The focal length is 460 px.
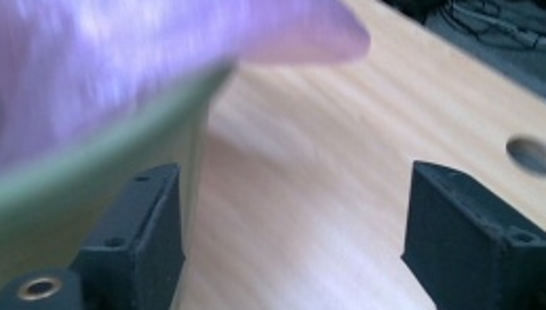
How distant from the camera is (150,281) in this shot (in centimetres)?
7.6

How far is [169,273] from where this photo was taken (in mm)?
87

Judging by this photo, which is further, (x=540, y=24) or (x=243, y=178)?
(x=540, y=24)

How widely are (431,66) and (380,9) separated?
0.116 m

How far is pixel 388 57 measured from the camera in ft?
1.622

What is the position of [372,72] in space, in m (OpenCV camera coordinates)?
(0.101, -0.084, 0.473)

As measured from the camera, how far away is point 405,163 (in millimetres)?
390

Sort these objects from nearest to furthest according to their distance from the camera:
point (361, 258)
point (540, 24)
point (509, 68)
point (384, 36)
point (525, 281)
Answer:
point (525, 281), point (361, 258), point (384, 36), point (509, 68), point (540, 24)

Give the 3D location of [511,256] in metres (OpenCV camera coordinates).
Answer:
(0.036, 0.015, 0.070)

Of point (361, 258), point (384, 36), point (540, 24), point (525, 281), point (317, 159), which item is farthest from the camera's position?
point (540, 24)

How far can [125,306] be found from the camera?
0.227 feet

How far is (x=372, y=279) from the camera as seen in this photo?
309mm

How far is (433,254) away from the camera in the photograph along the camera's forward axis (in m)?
0.092

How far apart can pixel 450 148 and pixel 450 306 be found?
1.139ft

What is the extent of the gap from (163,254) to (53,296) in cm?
2.5

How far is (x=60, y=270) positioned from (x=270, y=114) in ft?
1.147

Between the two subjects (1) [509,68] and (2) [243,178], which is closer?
(2) [243,178]

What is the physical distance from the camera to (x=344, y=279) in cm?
30.7

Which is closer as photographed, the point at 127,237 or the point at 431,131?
the point at 127,237

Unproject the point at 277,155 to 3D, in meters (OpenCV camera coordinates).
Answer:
(0.003, 0.000, 0.378)

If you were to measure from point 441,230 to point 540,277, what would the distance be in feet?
0.068

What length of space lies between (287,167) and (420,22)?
5.555 feet

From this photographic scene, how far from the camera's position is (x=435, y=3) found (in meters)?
1.870
